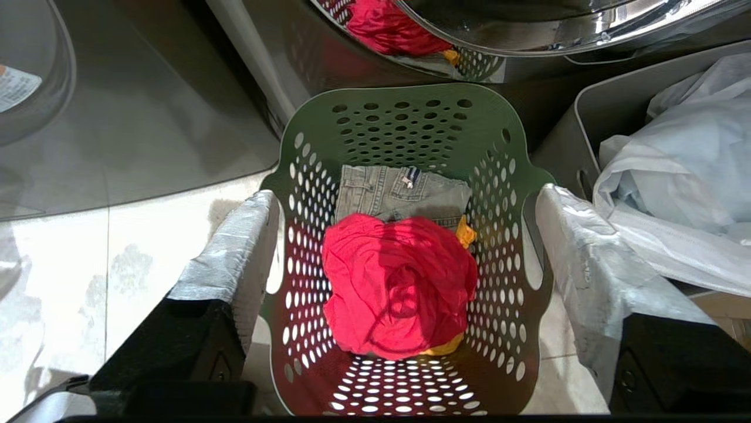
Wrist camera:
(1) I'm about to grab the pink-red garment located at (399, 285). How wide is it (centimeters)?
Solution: 23.0 centimeters.
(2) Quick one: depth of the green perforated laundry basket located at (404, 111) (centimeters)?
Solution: 51.5 centimeters.
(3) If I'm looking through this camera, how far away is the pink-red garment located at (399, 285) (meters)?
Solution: 0.541 meters.
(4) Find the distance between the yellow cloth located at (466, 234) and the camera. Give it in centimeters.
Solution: 61.8 centimeters.
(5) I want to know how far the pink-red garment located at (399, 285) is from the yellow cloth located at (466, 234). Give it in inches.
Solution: 6.0 inches.
